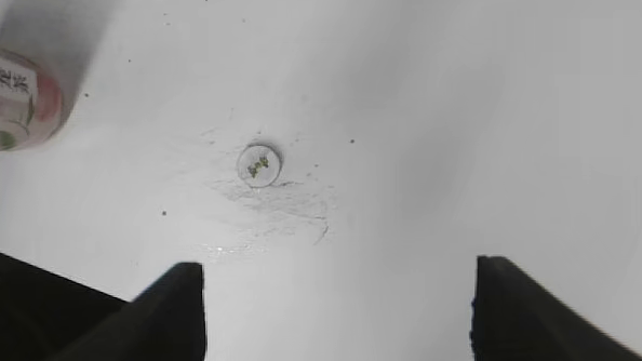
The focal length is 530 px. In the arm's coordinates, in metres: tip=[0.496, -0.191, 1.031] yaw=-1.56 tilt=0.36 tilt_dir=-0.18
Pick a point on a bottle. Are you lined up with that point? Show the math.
Bottle: at (29, 94)
Going straight down, the gripper lands at: (311, 197)
Error right in the image ≈ -0.164 m
Error up in the image ≈ 0.066 m
Image right, in the arm's axes = (cos(yaw), sin(yaw)) = (cos(-1.56), sin(-1.56)) = (0.011, -1.000)
Image up, in the arm's axes = (-sin(yaw), cos(yaw)) = (1.000, 0.011)
Move = error right × image right + error up × image up = -0.164 × (0.011, -1.000) + 0.066 × (1.000, 0.011) = (0.064, 0.165) m
Target = tip + move = (0.496, -0.191) + (0.064, 0.165) = (0.560, -0.026) m
Distance to move = √(0.064² + 0.165²) = 0.177 m
Lined up (within 0.02 m)? 0.177 ≥ 0.02, so no
